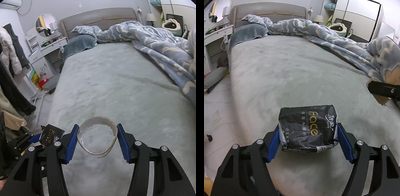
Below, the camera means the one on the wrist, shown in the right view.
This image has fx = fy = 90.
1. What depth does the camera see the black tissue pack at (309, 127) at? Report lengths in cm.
roughly 10 centimeters
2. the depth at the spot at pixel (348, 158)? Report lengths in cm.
roughly 6 centimeters
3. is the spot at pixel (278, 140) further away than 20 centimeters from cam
no
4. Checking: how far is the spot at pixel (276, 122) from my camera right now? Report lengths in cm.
roughly 15 centimeters
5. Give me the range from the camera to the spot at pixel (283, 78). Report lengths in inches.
roughly 9 inches
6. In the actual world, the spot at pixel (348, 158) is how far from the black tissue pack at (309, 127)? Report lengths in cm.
roughly 6 centimeters
